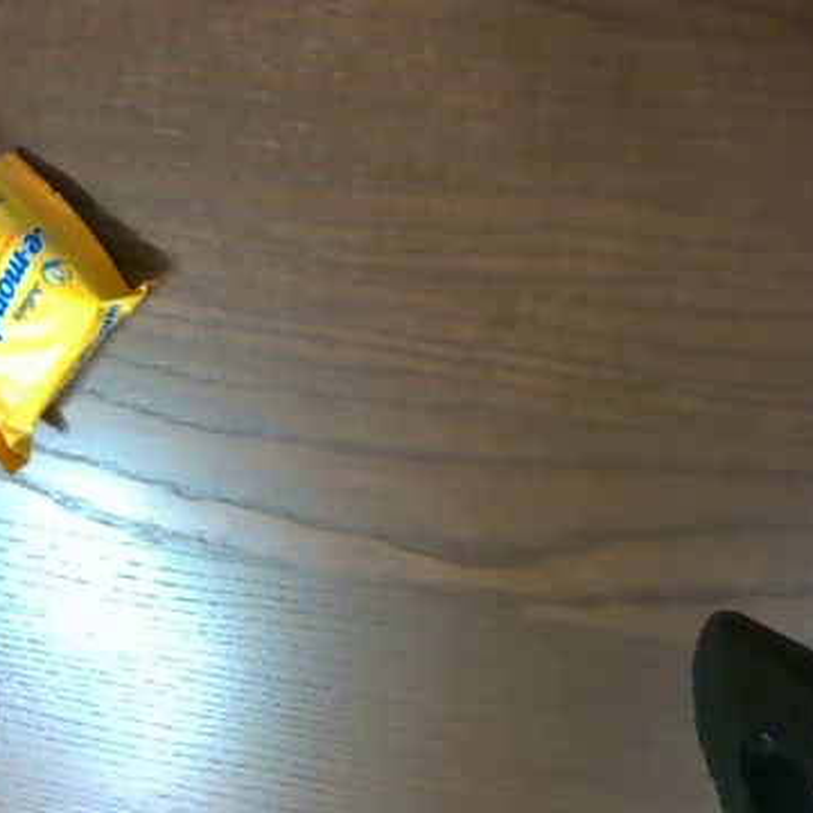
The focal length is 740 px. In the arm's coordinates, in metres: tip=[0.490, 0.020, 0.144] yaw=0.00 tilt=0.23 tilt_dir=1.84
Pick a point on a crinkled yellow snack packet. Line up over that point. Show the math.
Crinkled yellow snack packet: pixel (25, 296)
Going straight down, the gripper lands at: (358, 412)
Offset right in the picture ≈ -0.100 m
Offset up in the picture ≈ 0.038 m
Picture right, in the arm's axes = (cos(yaw), sin(yaw)) = (cos(0.00), sin(0.00)) = (1.000, 0.000)
Picture up, in the arm's axes = (-sin(yaw), cos(yaw)) = (0.000, 1.000)
Move = offset right × picture right + offset up × picture up = -0.100 × (1.000, 0.000) + 0.038 × (0.000, 1.000) = (-0.100, 0.038) m
Goal = tip + move = (0.490, 0.020) + (-0.100, 0.038) = (0.390, 0.058) m
Length of the move = √((-0.100)² + 0.038²) = 0.107 m
Lined up to begin with (within 0.02 m)? 0.107 ≥ 0.02, so no
